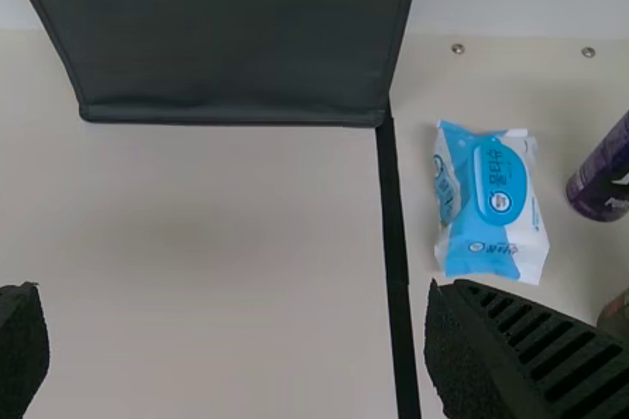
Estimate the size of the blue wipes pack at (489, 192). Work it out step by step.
Real size ≈ 12.1 cm
Edge pixels: (489, 132), (491, 273)
Size in pixels = √((491 - 489)² + (273 - 132)²) = 141 px
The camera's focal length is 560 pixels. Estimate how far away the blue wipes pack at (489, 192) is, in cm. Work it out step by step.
Distance = focal length × real size / size in pixels = 560 × 12.1 / 141 = 48.1 cm
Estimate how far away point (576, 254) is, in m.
0.489
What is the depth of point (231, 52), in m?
0.466
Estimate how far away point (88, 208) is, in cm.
49.9
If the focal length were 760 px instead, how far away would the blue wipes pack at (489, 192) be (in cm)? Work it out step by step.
Distance = focal length × real size / size in pixels = 760 × 12.1 / 141 = 65.2 cm
